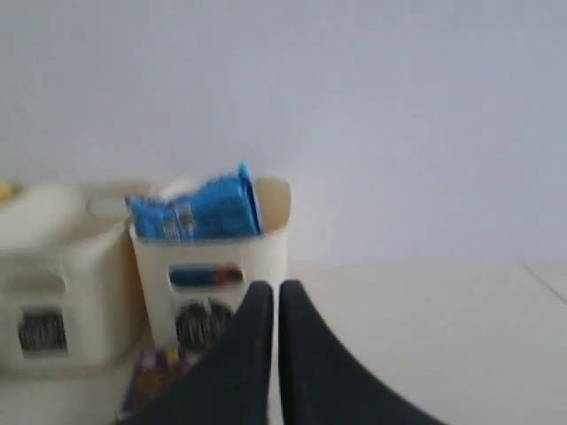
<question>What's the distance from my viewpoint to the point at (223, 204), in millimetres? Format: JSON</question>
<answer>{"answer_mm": 481}</answer>
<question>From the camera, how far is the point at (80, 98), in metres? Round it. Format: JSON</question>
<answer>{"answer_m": 0.64}</answer>
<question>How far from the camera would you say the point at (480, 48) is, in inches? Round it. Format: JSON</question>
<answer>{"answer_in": 23}</answer>
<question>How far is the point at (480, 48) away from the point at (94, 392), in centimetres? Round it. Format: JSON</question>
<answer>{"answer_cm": 63}</answer>
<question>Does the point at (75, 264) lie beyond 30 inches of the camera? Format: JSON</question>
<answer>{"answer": false}</answer>
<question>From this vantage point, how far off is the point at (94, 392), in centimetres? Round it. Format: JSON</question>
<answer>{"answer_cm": 47}</answer>
